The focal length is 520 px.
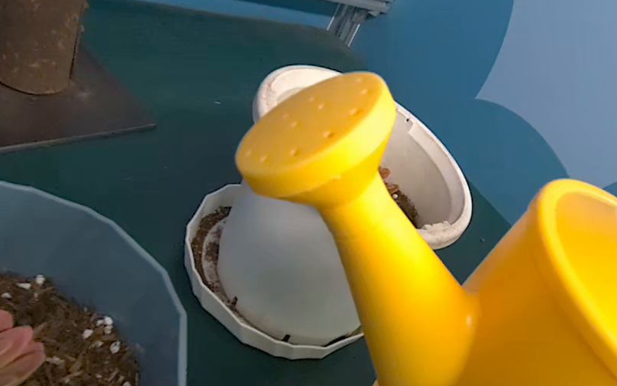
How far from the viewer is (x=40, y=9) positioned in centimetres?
41.6

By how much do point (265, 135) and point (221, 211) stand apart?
0.310m

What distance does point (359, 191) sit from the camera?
13.1 centimetres

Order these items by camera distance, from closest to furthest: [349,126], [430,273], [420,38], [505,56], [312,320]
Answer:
[349,126] → [430,273] → [312,320] → [505,56] → [420,38]

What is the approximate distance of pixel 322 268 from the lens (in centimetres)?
33.5

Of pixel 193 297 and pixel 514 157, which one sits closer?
pixel 193 297

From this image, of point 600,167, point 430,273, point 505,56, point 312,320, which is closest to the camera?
point 430,273

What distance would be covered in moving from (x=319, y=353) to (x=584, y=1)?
0.519 m

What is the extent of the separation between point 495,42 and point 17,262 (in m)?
0.621

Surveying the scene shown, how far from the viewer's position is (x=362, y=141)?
12.1cm

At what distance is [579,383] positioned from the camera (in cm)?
12.3

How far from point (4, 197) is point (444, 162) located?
27.0 centimetres

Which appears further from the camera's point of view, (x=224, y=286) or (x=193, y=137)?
(x=193, y=137)

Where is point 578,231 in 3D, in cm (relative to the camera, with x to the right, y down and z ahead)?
(8.1, 1.1, 14.3)

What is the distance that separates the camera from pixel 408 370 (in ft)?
0.515

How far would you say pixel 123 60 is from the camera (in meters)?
0.549

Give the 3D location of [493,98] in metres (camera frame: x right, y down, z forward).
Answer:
(0.267, -0.125, 0.705)

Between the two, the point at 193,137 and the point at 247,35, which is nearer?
the point at 193,137

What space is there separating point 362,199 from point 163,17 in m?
0.563

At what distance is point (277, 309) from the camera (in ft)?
1.209

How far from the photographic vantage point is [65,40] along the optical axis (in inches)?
17.46

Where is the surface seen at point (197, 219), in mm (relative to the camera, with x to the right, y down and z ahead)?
(-77, 20, 413)

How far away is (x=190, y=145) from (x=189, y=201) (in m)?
0.068
